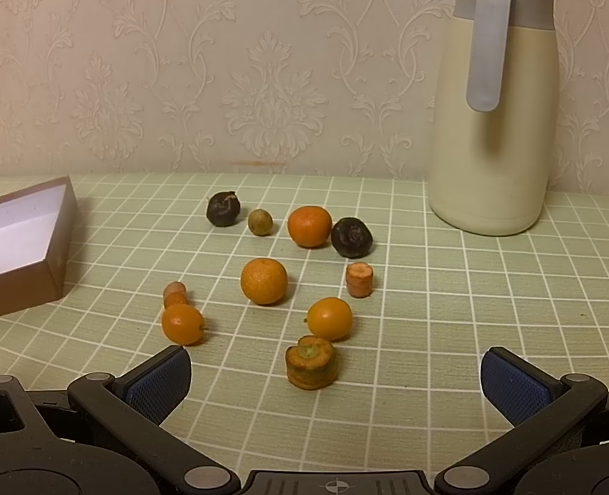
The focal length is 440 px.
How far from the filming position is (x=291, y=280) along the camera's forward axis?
1.315 feet

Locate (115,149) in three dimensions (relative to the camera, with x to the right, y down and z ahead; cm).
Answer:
(-29.2, -14.9, 62.9)

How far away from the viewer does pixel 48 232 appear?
1.633 ft

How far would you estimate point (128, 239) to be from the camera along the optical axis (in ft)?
1.558

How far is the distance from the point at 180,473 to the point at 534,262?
0.416 m

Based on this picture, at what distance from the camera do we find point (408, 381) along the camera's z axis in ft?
0.982

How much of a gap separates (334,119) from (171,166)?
0.833 ft

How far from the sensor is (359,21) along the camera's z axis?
468mm

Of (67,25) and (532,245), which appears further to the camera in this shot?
(67,25)

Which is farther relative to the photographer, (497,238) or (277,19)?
(277,19)

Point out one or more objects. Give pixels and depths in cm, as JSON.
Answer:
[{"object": "mandarin", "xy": [264, 280], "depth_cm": 35.9}, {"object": "carrot chunk", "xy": [313, 362], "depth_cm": 29.3}]

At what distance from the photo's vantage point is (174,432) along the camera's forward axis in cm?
27.3

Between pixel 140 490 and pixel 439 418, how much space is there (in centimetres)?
25.7

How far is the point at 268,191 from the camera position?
1.761 ft

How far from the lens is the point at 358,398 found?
291 mm

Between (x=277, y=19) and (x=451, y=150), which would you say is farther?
(x=277, y=19)

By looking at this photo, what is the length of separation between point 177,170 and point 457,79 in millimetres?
420

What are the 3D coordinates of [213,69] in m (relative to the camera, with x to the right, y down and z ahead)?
(-0.120, -0.229, 0.534)
